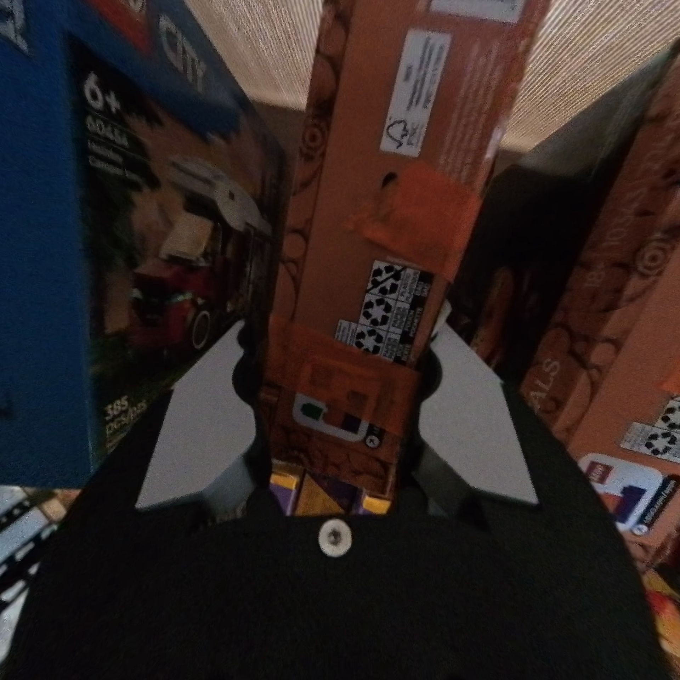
Work out which of pixel (225, 185) and pixel (578, 238) is closer to the camera.
Pixel (578, 238)
Which of these two is further from the camera: pixel (594, 71), pixel (159, 55)?
Pixel (594, 71)
distance camera pixel (305, 70)
Report lengths in cm.
25.4cm
